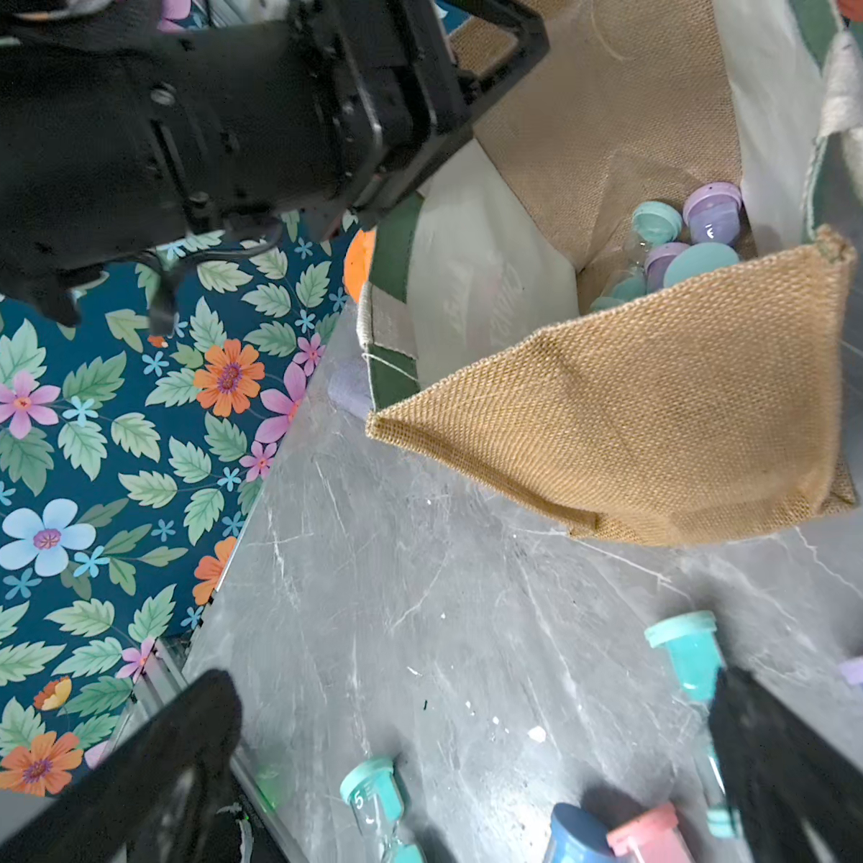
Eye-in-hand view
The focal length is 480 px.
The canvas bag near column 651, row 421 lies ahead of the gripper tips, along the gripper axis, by 0.130 m.
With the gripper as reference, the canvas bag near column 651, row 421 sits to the right.
